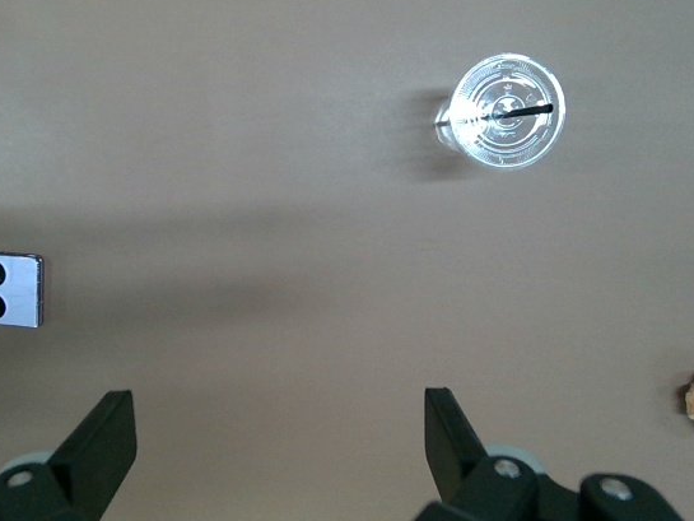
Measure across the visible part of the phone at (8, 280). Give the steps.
Actual size ≈ 8.5 cm
Opposite edges: (8, 254), (8, 325)
Size in the image = 325 - 254 = 71 px
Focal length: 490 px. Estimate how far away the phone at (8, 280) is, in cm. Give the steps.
Depth = focal length × actual size / size in the image = 490 × 8.5 / 71 = 58.7 cm
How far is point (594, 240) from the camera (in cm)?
56.0
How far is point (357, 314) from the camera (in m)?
0.579
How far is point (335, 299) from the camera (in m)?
0.578
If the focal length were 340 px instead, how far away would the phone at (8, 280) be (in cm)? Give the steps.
Depth = focal length × actual size / size in the image = 340 × 8.5 / 71 = 40.7 cm
